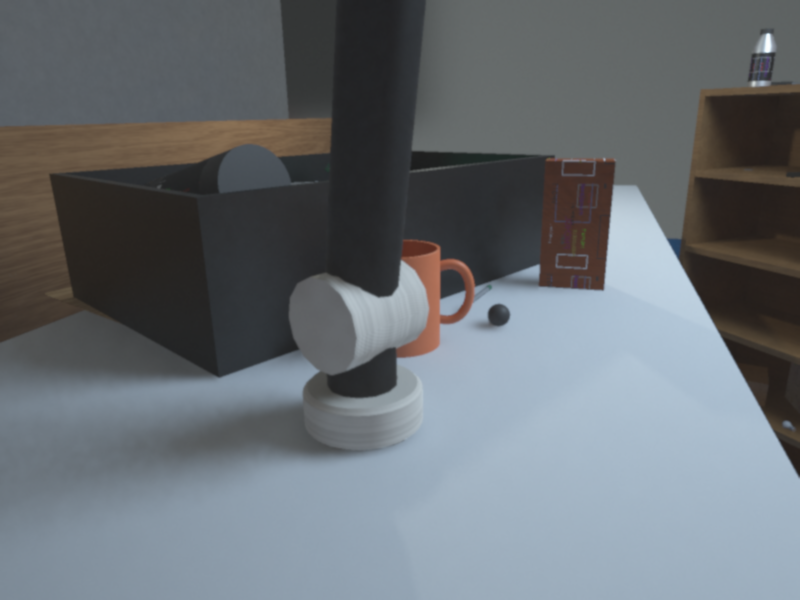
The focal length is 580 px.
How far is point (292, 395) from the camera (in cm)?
51.7
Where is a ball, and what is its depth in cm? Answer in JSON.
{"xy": [498, 315], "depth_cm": 65.9}
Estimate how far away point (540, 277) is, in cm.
81.9
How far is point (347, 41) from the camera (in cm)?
34.9
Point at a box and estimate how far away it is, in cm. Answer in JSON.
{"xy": [576, 222], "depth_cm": 78.3}
